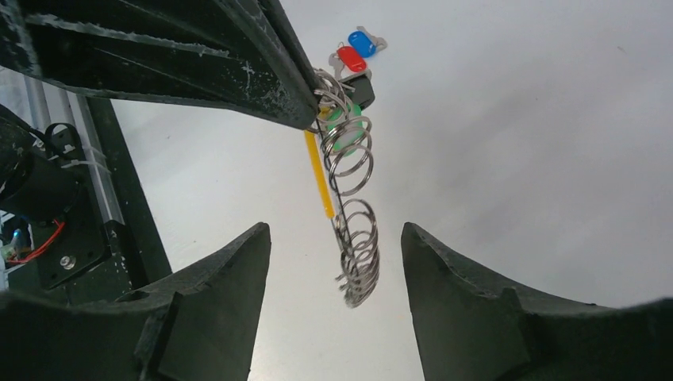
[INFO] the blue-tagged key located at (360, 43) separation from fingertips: 334 mm
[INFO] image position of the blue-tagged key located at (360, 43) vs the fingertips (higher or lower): higher
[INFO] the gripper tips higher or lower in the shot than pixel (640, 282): higher
